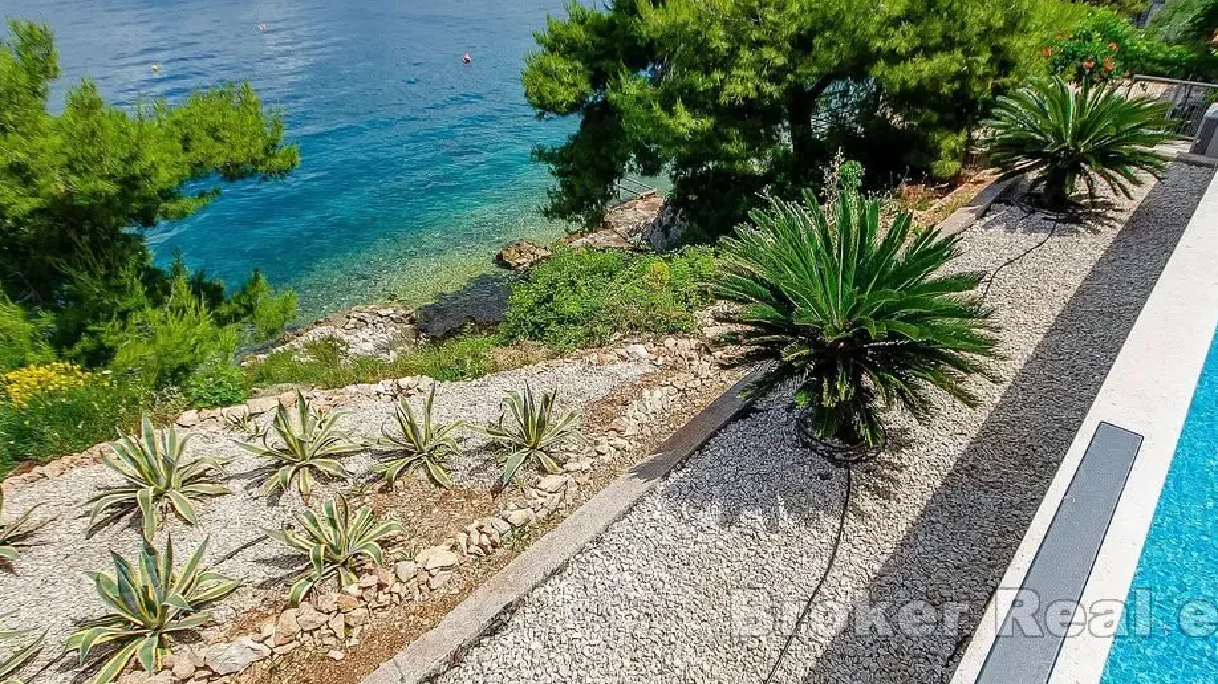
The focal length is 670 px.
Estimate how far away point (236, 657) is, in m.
3.838
